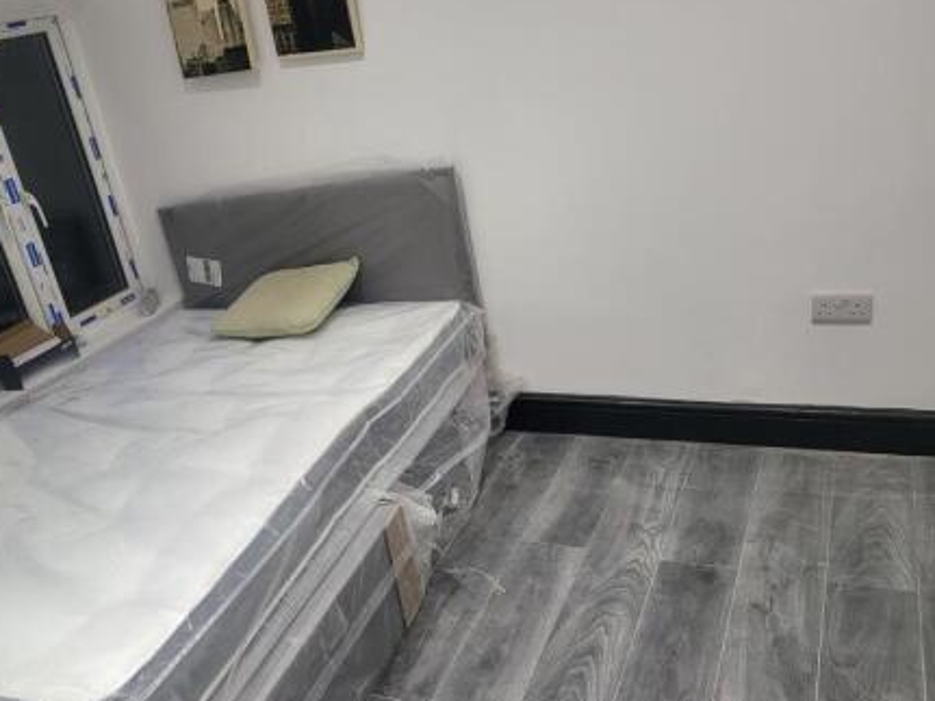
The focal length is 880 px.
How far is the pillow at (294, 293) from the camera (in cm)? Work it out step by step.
Opposite edges: (212, 331), (359, 260)
True size ≈ 53.3 cm
Size in the image = √((359 - 212)² + (331 - 260)²) = 163 px
Depth = focal length × true size / size in the image = 880 × 53.3 / 163 = 287.8 cm
